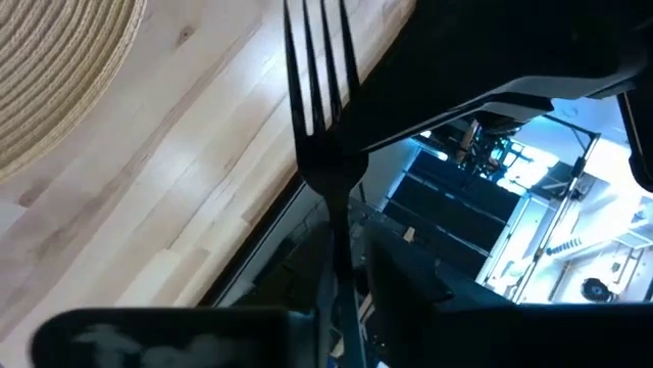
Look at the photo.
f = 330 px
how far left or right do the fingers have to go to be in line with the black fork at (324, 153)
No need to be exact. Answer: left: 1 centimetre
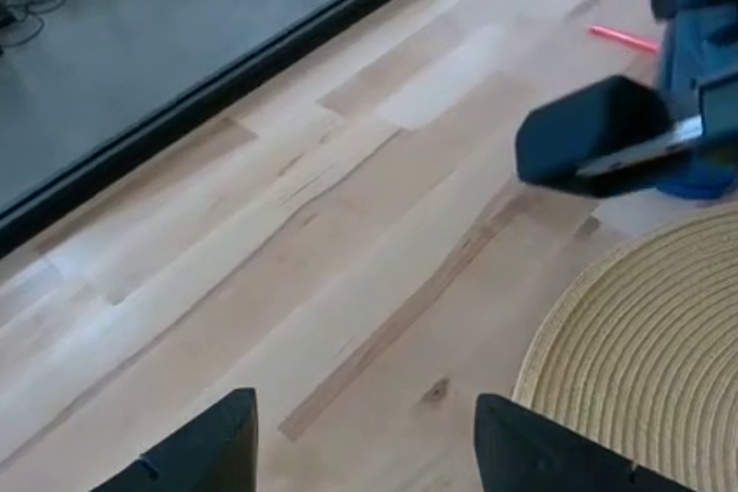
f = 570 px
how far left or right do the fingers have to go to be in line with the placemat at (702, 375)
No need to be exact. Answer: right: 18 centimetres
